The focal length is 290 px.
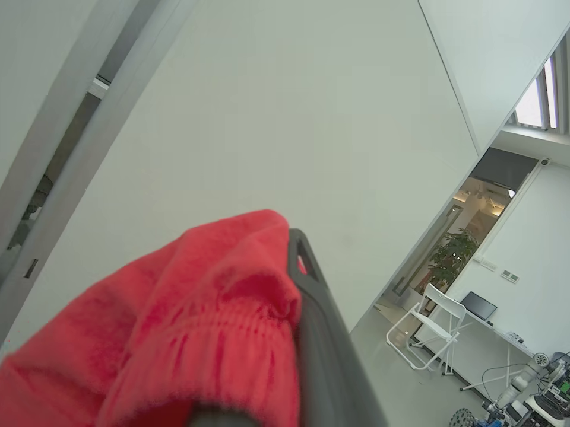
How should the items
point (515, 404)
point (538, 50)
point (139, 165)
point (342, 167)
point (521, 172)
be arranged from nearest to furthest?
point (139, 165) < point (342, 167) < point (538, 50) < point (515, 404) < point (521, 172)

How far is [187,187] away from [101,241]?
0.542 ft

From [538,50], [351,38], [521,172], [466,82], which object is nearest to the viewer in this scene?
[351,38]

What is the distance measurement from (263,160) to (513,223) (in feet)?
10.869

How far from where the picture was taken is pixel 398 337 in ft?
8.951

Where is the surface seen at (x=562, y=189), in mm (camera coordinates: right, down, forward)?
(2688, -236, 2777)

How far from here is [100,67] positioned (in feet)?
1.231

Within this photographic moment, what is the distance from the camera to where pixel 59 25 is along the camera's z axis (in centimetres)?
33.6

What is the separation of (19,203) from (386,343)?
2735 millimetres

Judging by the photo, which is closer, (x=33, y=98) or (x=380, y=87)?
(x=33, y=98)

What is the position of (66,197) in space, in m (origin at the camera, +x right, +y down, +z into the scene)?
(-0.321, -0.025, 0.413)

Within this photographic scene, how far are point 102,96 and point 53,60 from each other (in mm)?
63

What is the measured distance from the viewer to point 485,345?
8.215 ft

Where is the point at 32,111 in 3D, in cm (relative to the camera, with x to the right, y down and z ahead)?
(-31.8, -13.0, 35.5)

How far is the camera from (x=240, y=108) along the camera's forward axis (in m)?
0.478

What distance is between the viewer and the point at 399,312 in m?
3.438

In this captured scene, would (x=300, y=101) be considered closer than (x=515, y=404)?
Yes

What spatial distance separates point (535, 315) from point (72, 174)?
127.36 inches

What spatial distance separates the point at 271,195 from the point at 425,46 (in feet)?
1.486

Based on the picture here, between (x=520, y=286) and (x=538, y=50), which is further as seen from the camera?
(x=520, y=286)

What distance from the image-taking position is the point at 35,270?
41.7 centimetres

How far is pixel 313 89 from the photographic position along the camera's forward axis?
0.528 meters

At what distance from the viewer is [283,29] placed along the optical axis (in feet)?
1.500
